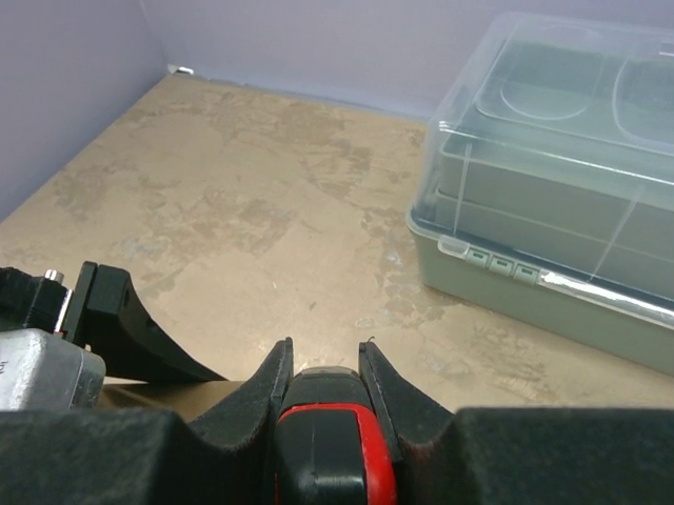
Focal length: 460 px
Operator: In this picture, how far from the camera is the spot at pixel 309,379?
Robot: 10.4 centimetres
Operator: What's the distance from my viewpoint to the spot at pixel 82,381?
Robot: 12.2 centimetres
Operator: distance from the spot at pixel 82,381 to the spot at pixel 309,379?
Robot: 6.6 centimetres
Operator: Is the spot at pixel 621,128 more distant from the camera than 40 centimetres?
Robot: no
